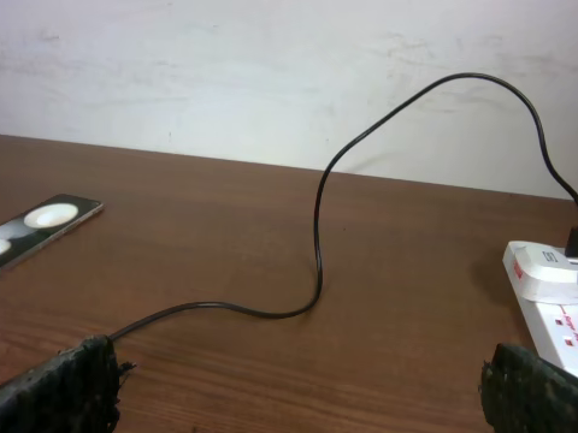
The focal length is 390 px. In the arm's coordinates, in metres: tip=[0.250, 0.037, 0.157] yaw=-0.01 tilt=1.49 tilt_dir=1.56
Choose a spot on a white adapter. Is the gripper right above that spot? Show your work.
White adapter: pixel (556, 267)
Spot straight below the gripper: below the picture
Gap right in the picture ≈ 0.214 m
Gap up in the picture ≈ 0.199 m
Picture right, in the arm's axes = (cos(yaw), sin(yaw)) = (cos(-0.01), sin(-0.01)) = (1.000, -0.010)
Picture up, in the arm's axes = (-sin(yaw), cos(yaw)) = (0.010, 1.000)
Move = gap right * picture right + gap up * picture up = 0.214 * (1.000, -0.010) + 0.199 * (0.010, 1.000) = (0.216, 0.197) m
Target = tip + move = (0.250, 0.037) + (0.216, 0.197) = (0.466, 0.234) m
Distance to move = sqrt(0.216^2 + 0.197^2) = 0.292 m
Lined up (within 0.02 m)? 0.292 >= 0.02, so no
